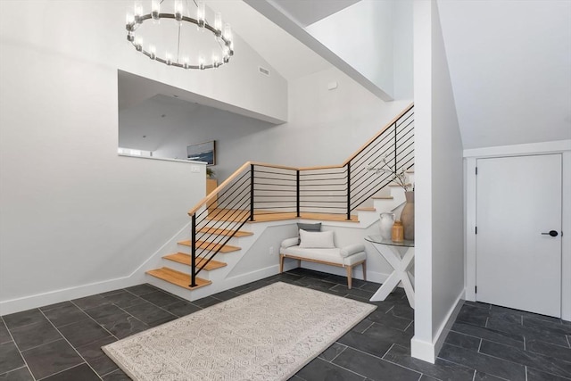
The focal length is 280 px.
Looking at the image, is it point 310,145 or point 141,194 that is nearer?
point 141,194

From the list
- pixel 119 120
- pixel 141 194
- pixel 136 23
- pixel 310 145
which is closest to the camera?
pixel 136 23

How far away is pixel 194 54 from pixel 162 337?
432cm

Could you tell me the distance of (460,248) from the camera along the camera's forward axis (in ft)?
11.1

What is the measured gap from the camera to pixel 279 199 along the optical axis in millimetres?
6645

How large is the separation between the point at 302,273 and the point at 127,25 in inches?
157

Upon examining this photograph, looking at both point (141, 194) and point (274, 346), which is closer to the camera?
point (274, 346)

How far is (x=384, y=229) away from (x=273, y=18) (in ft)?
8.36

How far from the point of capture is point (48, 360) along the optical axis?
2215 mm

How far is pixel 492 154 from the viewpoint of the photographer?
3412 mm

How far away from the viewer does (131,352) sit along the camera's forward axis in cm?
229

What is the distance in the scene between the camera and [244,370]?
2043mm

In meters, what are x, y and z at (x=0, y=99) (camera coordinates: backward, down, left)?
(-2.99, -0.99, 3.10)

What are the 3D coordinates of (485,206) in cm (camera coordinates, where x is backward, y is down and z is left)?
(-351, 20, -255)

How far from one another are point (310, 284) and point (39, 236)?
3487 millimetres

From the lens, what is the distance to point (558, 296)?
3.05 m

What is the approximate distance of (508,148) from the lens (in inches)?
130

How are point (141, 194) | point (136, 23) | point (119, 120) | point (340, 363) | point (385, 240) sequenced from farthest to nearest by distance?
1. point (119, 120)
2. point (141, 194)
3. point (385, 240)
4. point (136, 23)
5. point (340, 363)

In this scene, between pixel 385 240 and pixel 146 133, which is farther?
pixel 146 133

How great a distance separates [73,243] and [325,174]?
4281 millimetres

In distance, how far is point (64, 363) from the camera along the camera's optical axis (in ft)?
7.09

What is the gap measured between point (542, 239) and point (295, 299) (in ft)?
9.70

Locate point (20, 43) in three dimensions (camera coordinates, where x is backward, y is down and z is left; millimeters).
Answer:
(-3102, -1658, 2990)
